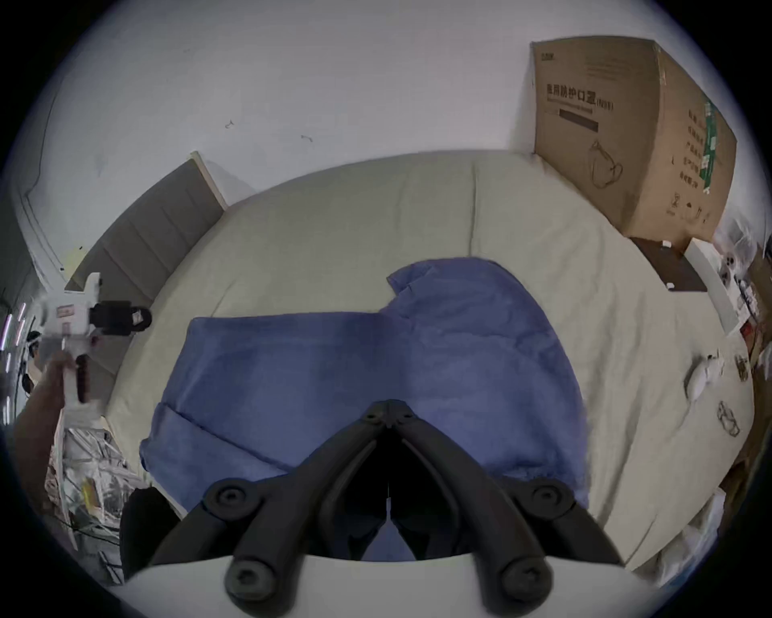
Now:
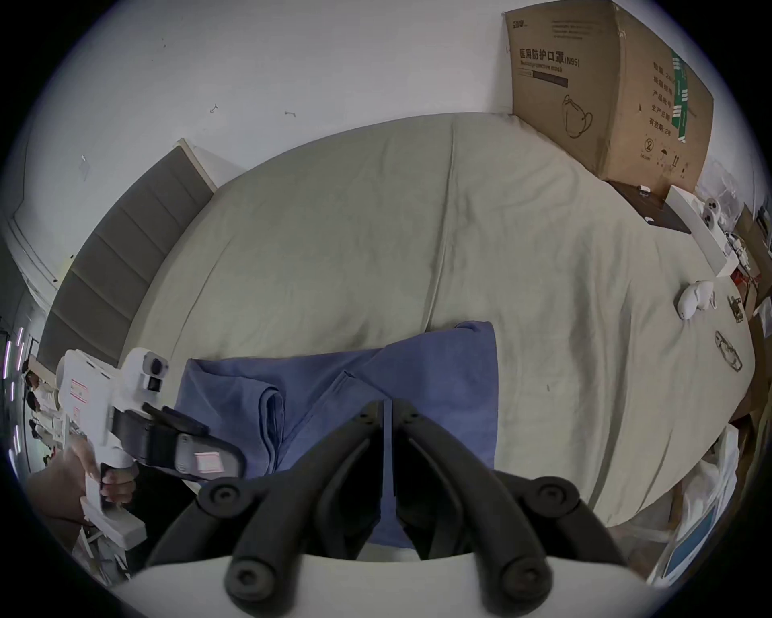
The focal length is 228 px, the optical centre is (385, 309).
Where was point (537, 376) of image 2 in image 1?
hidden
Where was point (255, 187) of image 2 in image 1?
[266, 215]
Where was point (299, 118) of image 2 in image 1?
[317, 143]
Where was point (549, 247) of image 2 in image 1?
[572, 333]
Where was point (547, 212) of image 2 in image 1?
[572, 286]
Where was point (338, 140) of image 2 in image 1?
[355, 171]
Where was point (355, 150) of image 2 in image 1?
[372, 187]
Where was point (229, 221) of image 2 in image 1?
[236, 252]
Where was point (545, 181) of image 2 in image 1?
[571, 243]
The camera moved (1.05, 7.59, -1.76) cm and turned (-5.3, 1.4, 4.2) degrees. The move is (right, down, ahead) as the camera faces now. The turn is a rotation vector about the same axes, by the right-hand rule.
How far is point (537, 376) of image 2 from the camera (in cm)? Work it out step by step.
In image 1: hidden, so can't triangulate
Depth by eye ≈ 18.1 cm
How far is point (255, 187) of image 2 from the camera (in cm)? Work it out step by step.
In image 1: (266, 215)
Lens distortion: too large to triangulate
Depth by eye ≈ 63.1 cm
